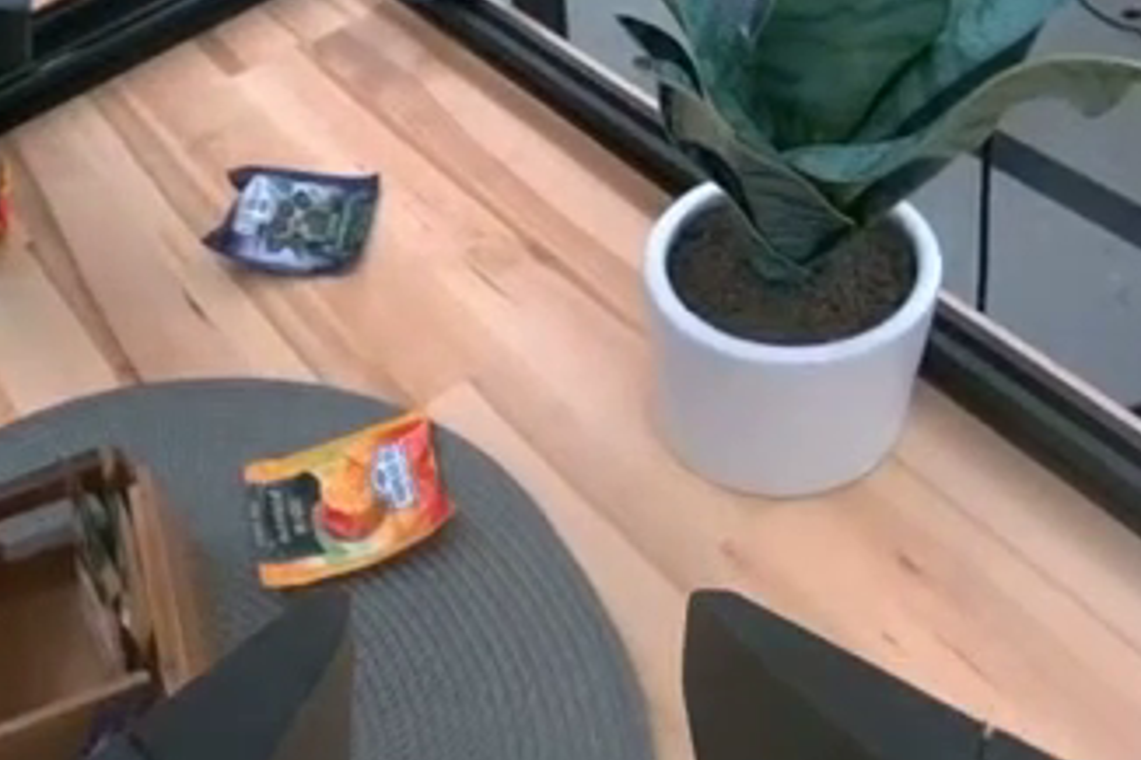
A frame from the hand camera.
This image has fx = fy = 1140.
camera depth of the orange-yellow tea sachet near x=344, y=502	0.427 m.
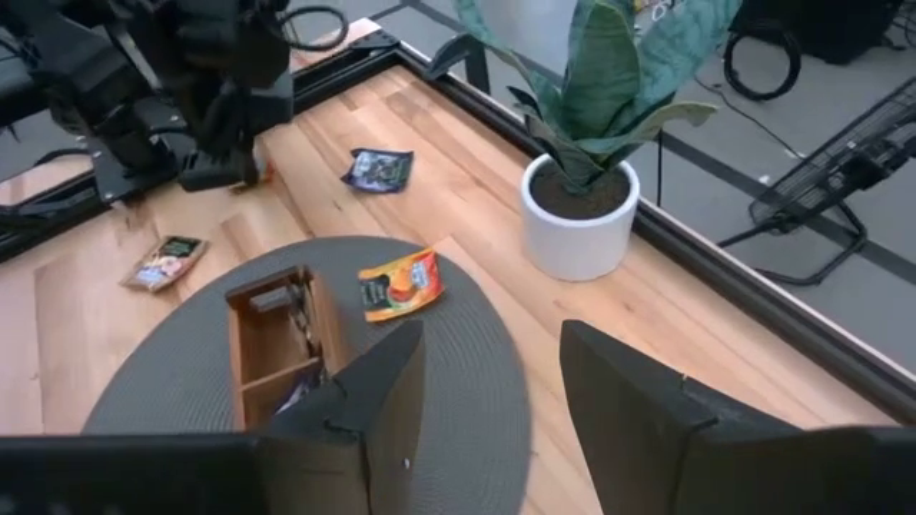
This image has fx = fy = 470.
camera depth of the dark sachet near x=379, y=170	0.532 m.
